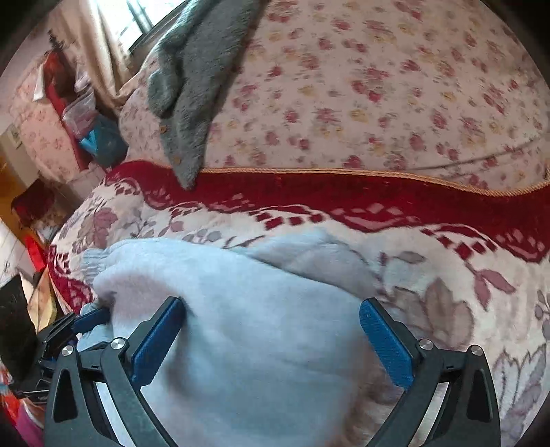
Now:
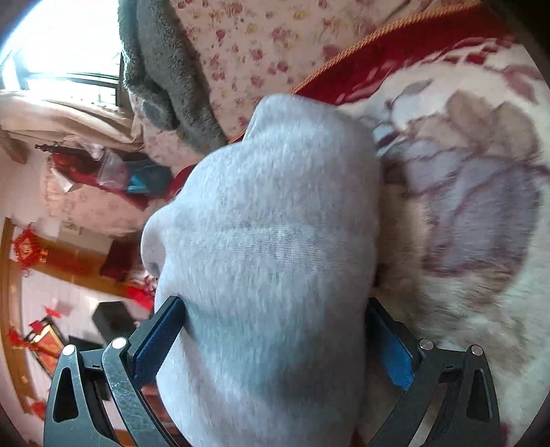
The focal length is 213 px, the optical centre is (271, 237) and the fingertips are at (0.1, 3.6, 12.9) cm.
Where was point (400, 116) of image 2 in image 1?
[390, 279]
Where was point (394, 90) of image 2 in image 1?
[392, 248]
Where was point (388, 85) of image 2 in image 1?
[389, 238]
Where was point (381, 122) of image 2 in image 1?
[370, 270]
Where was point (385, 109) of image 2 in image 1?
[378, 260]
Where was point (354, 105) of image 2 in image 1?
[350, 232]
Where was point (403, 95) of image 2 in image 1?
[398, 259]
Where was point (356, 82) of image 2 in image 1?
[358, 206]
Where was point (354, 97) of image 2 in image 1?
[352, 222]
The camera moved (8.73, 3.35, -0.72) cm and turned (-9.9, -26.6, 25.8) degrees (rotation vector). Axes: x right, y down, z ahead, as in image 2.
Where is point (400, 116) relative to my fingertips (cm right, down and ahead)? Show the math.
Match in image 1: (390, 279)
Lens distortion: large, but it mostly cancels out here
With the camera's turn undone = (390, 279) rotated by (9.9, 26.6, -25.8) degrees = (584, 137)
Disparity in x = 584 − 400 = 184 px
Pixels from centre = 584 − 271 = 313 px
Depth = (focal length × move right − pixels from centre × move ahead) / disparity = (213 × 8.73 − 313 × (-0.72)) / 184 = (1859.49 − (-225.36)) / 184 = 2084.85 / 184 = 11.3 cm
Right of the camera ≈ 9.2 cm
Down from the camera ≈ -8.6 cm
From the fingertips = (right, down, depth) − fingertips = (9.2, -8.6, 11.3) − (0.1, 3.6, 12.9) = (9.1, -12.2, -1.6) cm
Is that point where the fingertips would close? no
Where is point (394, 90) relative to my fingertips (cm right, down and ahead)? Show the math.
Match in image 1: (392, 248)
Lens distortion: too large to triangulate
Estimated depth ≈ 13.1 cm
Right of the camera ≈ 10.9 cm
Down from the camera ≈ -13.0 cm
From the fingertips = (right, down, depth) − fingertips = (10.9, -13.0, 13.1) − (0.1, 3.6, 12.9) = (10.8, -16.6, 0.2) cm
Is that point where the fingertips would close? no
